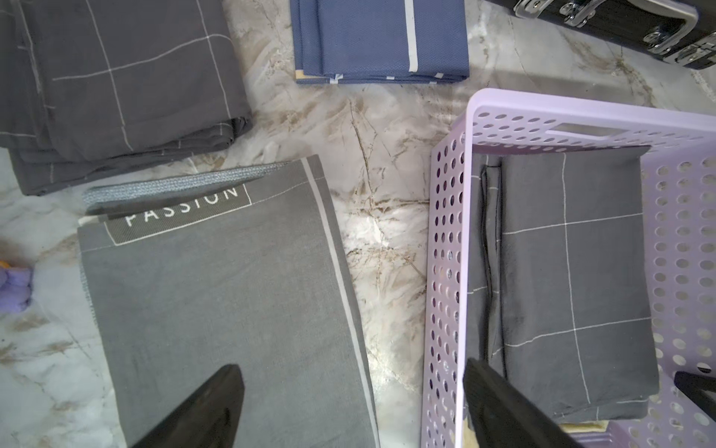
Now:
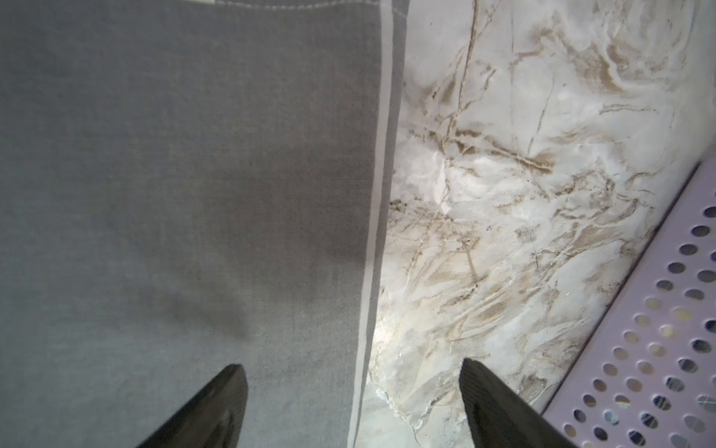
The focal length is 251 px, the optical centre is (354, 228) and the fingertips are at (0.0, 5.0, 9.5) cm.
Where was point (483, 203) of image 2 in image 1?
[409, 233]
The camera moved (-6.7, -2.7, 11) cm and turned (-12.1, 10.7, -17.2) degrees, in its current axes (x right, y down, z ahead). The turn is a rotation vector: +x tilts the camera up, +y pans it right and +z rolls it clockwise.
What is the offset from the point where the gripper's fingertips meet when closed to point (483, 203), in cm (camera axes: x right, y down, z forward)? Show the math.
In image 1: (409, 233)
Lens distortion: small
Corrected for the turn = (409, 233) rotated by (12.1, -10.7, 17.2) degrees = (366, 190)
Disparity in x = 366 - 483 = -117 px
Pixels from centre = 366 - 354 = 12 px
Depth = (focal length · move right - pixels from centre · move ahead) / disparity = (251 · (-6.7) - 12 · 11) / (-117) = (-1681.7 - 132) / (-117) = -1813.7 / (-117) = 15.5 cm
Right of the camera = (x - centre x) · depth / focal length = (483 - 354) · 15.5 / 251 = 8.0 cm
Down from the camera = (y - centre y) · depth / focal length = (203 - 228) · 15.5 / 251 = -1.5 cm
From the fingertips = (right, down, depth) - fingertips = (8.0, -1.5, 15.5) - (0.0, 5.0, 9.5) = (8.0, -6.5, 6.0) cm
If I closed now, would that point be between the fingertips? no
